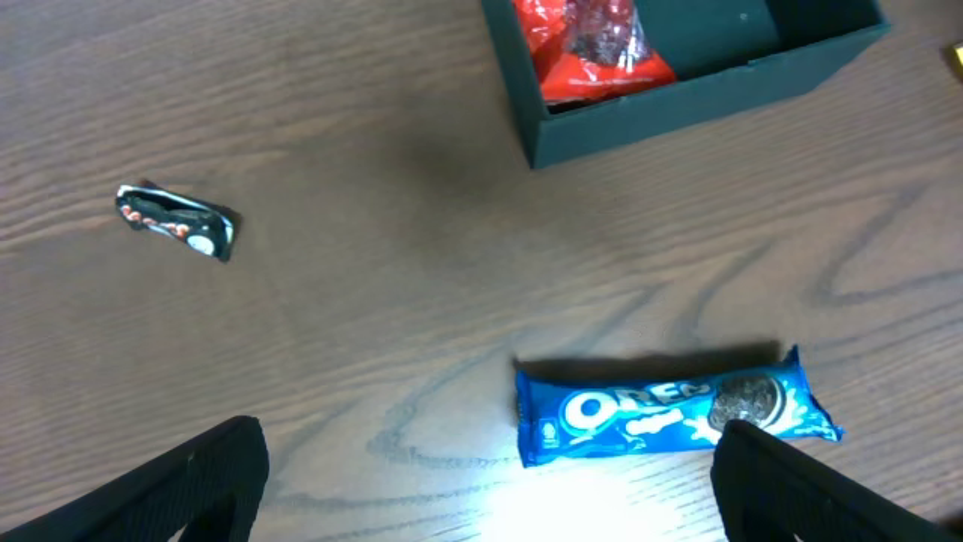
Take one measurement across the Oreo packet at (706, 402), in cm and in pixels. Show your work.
Physical size ≈ 16.6 cm
Edges: (519, 418), (810, 394)
Apparent size = √((810 − 519)² + (418 − 394)²) = 292 px
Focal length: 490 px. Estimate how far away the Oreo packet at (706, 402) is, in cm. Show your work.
Distance from the camera = focal length × physical size ÷ apparent size = 490 × 16.6 ÷ 292 = 27.9 cm
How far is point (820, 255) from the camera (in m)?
0.325
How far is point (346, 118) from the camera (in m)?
0.350
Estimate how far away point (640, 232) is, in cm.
33.2
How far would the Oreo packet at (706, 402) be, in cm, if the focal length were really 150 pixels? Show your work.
Distance from the camera = focal length × physical size ÷ apparent size = 150 × 16.6 ÷ 292 = 8.5 cm
